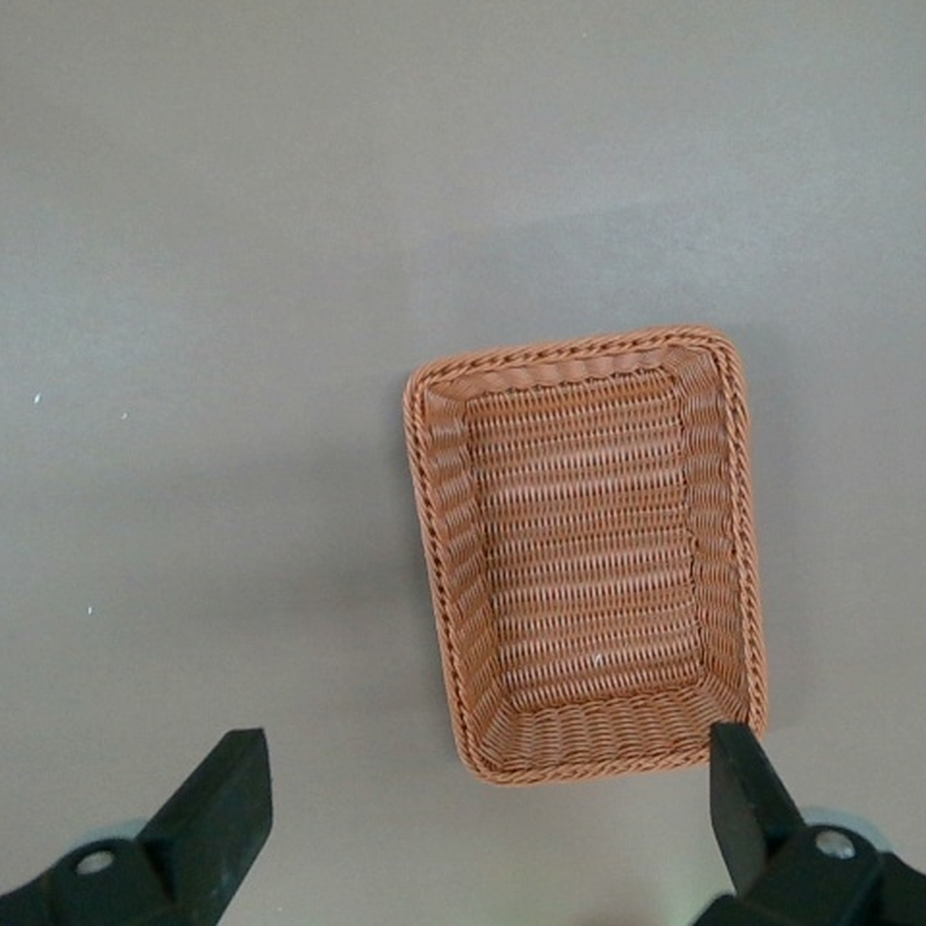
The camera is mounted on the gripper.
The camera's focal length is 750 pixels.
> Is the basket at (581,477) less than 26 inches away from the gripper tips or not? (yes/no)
Yes
